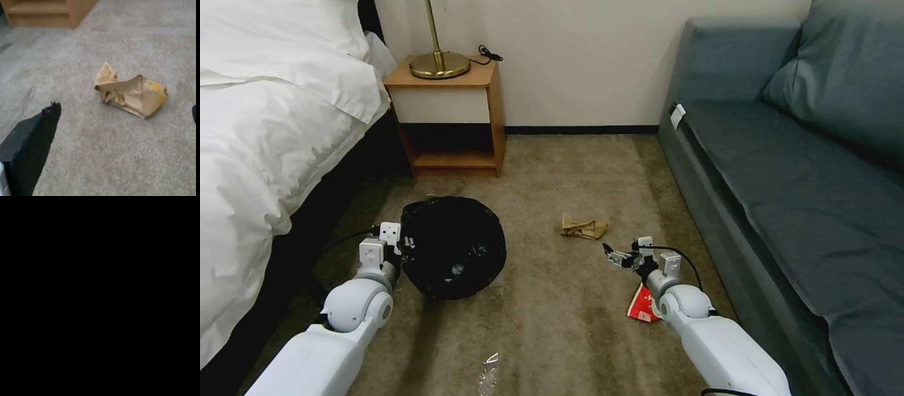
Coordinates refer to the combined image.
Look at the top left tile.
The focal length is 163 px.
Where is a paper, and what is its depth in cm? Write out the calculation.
Position in the image: (130, 92)
Endpoints: (96, 78), (162, 104)
Size in the image = √((162 − 96)² + (104 − 78)²) = 71 px
True size ≈ 18.5 cm
Depth = focal length × true size ÷ size in the image = 163 × 18.5 ÷ 71 = 42.5 cm
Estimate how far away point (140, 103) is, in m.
0.42
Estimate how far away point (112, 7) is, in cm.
89.1
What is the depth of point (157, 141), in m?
0.37
